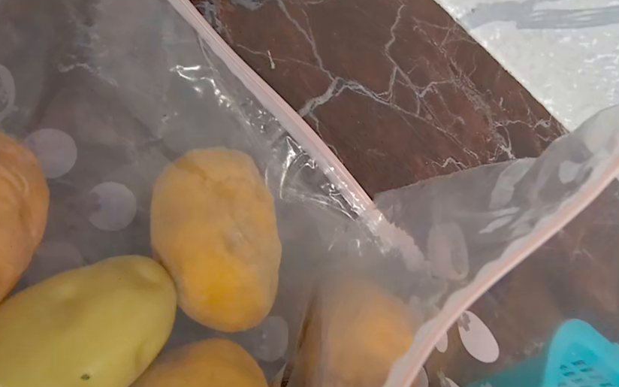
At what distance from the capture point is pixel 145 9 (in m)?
0.297

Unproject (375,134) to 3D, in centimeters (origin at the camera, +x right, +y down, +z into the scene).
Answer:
(5.3, -4.2, 38.6)

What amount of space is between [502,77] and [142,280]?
0.391 m

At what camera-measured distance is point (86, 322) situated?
208 mm

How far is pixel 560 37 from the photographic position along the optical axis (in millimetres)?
471

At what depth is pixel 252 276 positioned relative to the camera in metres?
0.252

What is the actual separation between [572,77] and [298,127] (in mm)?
342

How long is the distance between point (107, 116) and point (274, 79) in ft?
0.364

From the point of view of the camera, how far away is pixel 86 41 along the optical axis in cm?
29.0

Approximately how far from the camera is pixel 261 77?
347 mm

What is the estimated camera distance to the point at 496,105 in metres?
0.468

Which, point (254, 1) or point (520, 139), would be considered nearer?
point (254, 1)

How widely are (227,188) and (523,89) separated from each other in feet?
1.205

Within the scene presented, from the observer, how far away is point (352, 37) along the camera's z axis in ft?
1.301

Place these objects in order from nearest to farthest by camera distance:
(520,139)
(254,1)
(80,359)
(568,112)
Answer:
(80,359), (254,1), (520,139), (568,112)

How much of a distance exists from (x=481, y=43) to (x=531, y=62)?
6.0cm

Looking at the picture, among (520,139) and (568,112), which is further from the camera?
(568,112)

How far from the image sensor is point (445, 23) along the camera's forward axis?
17.96 inches

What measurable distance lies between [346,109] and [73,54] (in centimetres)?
17.7

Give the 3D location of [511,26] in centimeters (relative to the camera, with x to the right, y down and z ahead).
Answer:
(20.1, -15.4, 48.2)

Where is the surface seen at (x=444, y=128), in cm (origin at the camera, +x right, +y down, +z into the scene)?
(11.8, -5.2, 42.5)

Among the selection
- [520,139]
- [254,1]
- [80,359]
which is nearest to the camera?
[80,359]
